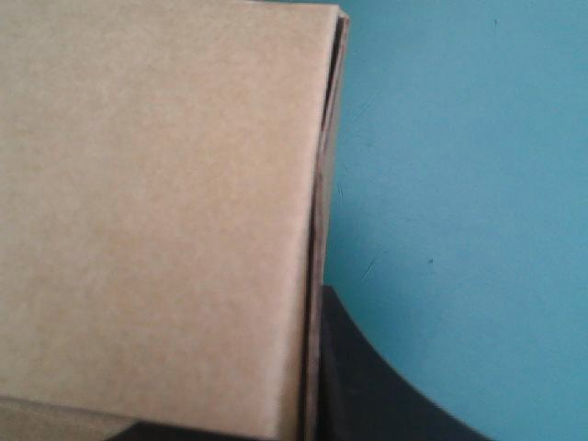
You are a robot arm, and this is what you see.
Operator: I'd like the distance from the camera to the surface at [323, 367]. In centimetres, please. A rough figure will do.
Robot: 8 centimetres
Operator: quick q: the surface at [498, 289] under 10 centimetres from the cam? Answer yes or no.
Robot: No
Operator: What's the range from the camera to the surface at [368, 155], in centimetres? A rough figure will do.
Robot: 31 centimetres
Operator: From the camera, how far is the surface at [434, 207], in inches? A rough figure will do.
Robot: 12 inches
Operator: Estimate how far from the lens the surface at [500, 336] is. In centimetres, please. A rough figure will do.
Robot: 28 centimetres
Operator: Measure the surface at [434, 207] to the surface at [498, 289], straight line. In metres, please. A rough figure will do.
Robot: 0.06 metres
